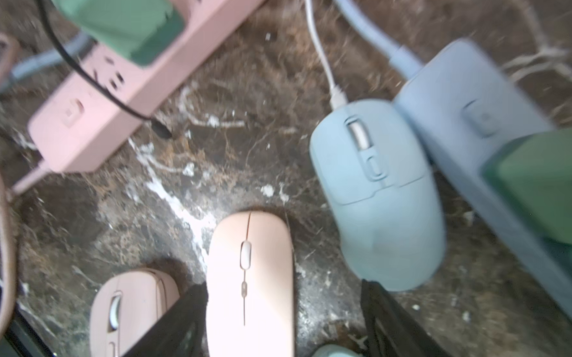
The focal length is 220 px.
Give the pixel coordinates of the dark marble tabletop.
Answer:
[244, 80]

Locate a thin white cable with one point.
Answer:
(318,43)

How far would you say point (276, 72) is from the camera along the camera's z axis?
155mm

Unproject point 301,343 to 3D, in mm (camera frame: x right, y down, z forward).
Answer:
(11, 107, 154)

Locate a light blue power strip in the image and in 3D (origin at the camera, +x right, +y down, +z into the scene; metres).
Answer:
(471, 114), at (0.096, -0.031, 0.112)

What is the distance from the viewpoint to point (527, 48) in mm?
133

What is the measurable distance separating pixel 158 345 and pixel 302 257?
4.04 inches

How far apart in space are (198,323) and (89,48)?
223 millimetres

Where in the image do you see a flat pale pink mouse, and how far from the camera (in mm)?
[251, 273], 135 mm

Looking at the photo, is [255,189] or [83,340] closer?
[255,189]

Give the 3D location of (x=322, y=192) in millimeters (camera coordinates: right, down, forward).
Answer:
(25, 9, 151)

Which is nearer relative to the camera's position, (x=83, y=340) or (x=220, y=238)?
(x=220, y=238)

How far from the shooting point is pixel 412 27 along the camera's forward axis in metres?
0.142

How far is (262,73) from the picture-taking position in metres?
0.156

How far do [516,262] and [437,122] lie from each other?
98 millimetres

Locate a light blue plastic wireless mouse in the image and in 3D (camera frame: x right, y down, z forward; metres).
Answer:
(378, 197), at (0.048, 0.009, 0.112)

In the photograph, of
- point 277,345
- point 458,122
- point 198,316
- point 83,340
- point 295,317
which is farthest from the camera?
point 83,340

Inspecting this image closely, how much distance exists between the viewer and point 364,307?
0.317 feet

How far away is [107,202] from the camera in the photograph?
177 millimetres

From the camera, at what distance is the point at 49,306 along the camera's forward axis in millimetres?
186

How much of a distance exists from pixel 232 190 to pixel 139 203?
7.9 centimetres

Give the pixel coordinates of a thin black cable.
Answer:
(159, 130)

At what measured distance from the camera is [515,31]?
13.3 cm
